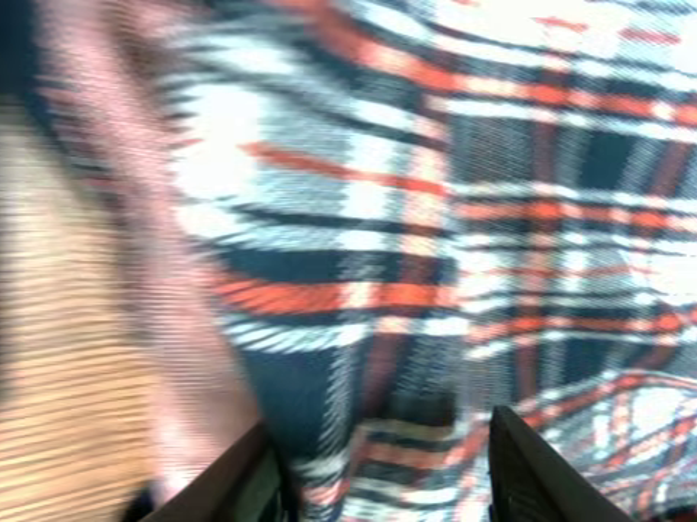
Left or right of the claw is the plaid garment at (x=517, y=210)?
Right
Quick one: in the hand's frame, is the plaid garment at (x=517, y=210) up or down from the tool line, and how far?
2.4 centimetres up
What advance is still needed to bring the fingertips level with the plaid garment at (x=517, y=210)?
Approximately 6.2 centimetres
